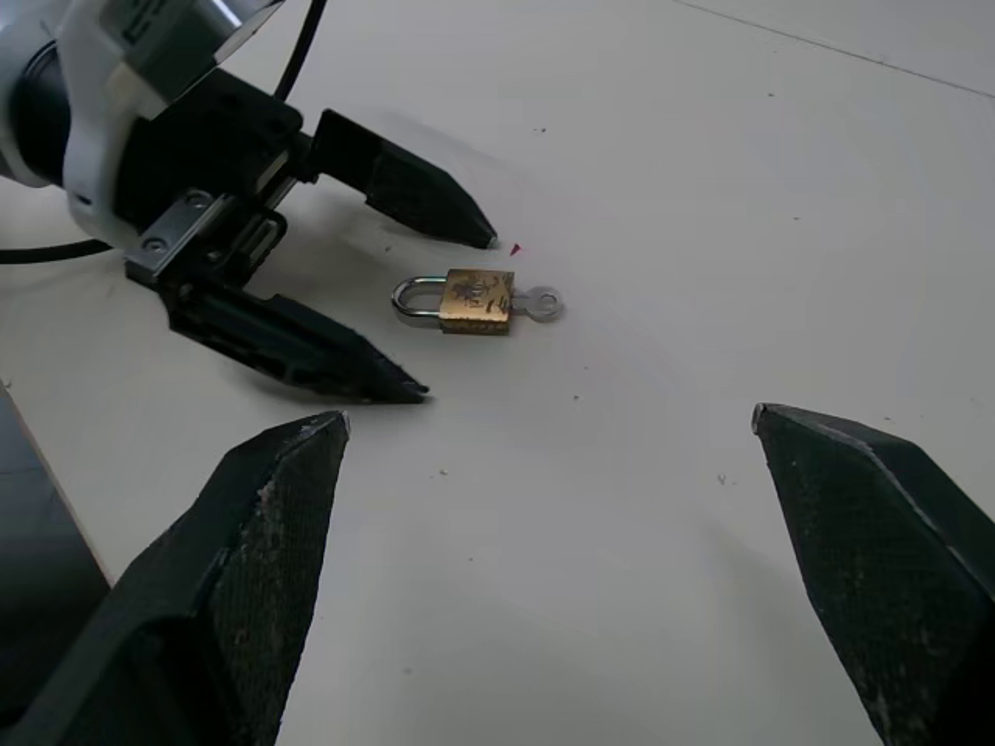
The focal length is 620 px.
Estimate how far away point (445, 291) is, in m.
0.204
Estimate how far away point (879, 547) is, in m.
0.070
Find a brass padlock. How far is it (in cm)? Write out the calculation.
Location: (478, 303)
Edge pixels: (394, 302), (560, 302)
Apparent size = 560 - 394 = 166 px
Real size ≈ 5.7 cm
Distance = focal length · real size / apparent size = 620 · 5.7 / 166 = 21.3 cm
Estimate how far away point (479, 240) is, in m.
0.223
